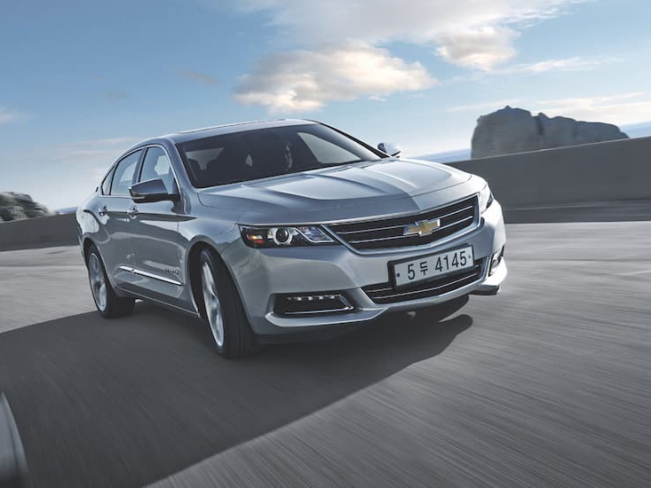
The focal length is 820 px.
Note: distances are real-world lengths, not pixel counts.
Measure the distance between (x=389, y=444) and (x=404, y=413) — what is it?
38cm

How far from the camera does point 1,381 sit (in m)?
5.29

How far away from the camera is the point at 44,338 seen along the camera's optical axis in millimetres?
6838

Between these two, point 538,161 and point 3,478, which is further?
point 538,161

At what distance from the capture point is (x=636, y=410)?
10.9 feet

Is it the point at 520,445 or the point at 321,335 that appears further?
the point at 321,335

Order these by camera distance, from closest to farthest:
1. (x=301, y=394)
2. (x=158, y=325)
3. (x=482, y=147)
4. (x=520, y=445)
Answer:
(x=520, y=445) < (x=301, y=394) < (x=158, y=325) < (x=482, y=147)

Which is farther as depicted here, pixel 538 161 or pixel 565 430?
pixel 538 161

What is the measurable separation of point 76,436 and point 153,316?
11.2 feet

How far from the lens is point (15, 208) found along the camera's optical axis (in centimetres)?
3087

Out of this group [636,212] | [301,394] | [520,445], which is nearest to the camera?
[520,445]

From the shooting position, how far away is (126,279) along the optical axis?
676 cm

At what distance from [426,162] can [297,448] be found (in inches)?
105

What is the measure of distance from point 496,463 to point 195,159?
346 cm

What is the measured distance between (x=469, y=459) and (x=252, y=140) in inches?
138

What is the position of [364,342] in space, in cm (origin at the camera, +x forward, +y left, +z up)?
(502, -24, -60)

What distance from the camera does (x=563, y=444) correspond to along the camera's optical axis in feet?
9.98

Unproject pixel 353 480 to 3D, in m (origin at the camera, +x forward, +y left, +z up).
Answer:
(2.93, -0.10, -0.84)

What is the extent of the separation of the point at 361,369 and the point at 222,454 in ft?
4.02

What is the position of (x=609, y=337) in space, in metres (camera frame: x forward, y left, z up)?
(4.51, -1.54, -0.51)

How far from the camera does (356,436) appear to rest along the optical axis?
3.41m

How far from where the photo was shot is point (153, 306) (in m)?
7.87

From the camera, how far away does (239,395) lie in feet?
14.0
